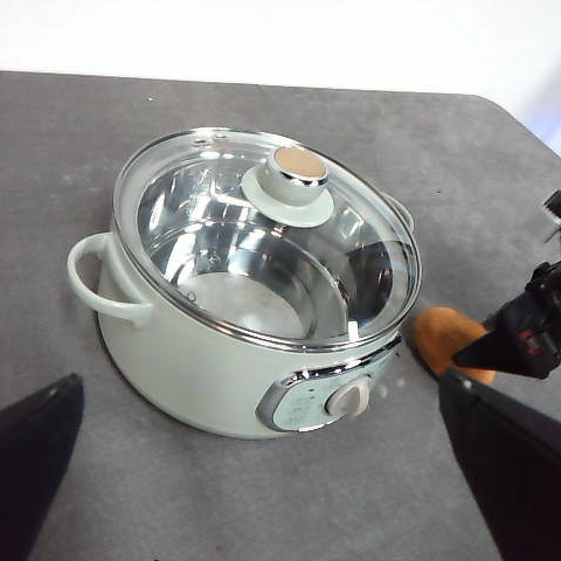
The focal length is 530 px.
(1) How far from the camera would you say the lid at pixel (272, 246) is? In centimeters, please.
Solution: Its depth is about 50.9 cm.
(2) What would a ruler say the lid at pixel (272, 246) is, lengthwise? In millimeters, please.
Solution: around 234 mm
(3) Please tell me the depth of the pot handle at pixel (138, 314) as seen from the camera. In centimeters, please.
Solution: I'd estimate 34.0 cm.
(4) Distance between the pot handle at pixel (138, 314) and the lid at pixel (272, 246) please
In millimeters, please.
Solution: Approximately 199 mm.
